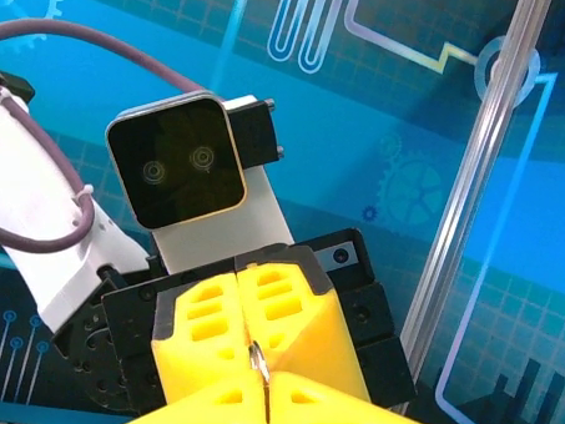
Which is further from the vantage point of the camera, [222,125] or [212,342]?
[222,125]

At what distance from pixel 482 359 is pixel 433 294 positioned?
0.145 metres

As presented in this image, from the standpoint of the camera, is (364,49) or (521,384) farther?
(364,49)

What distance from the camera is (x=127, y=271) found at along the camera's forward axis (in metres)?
0.290

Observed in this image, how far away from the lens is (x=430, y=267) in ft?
3.058

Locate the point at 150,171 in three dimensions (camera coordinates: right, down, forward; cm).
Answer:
(-4.7, -1.4, 17.1)

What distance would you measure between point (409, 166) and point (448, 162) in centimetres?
8.4

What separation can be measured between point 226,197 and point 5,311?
0.654 m

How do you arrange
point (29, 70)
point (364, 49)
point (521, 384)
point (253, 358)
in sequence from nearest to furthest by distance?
point (253, 358)
point (29, 70)
point (521, 384)
point (364, 49)

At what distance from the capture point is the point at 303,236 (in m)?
0.841

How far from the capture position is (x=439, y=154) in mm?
908

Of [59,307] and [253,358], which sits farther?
[59,307]

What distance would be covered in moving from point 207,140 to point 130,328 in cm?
7.3

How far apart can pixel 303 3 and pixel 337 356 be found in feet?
2.435

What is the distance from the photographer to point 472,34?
88.2 cm

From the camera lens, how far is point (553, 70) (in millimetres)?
851

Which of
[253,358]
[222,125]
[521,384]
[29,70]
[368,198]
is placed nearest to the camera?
[253,358]

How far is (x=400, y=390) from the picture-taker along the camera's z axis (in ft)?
0.584

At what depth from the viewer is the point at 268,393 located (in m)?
0.081

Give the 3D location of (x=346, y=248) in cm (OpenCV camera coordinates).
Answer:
(2.5, 1.4, 19.3)

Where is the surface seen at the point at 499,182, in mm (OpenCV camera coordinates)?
(388, -52, 888)

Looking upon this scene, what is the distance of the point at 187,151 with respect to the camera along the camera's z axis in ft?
0.564

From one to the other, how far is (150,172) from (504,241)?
0.798 metres
